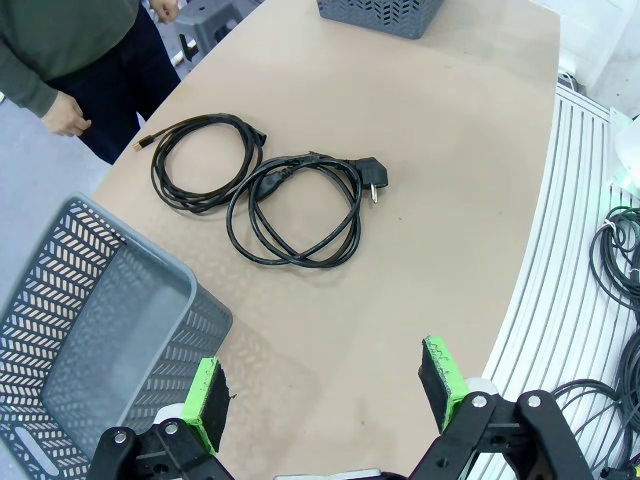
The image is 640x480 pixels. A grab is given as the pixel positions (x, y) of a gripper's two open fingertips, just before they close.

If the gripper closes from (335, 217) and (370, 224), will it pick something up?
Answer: Yes

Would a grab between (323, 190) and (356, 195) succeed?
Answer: No

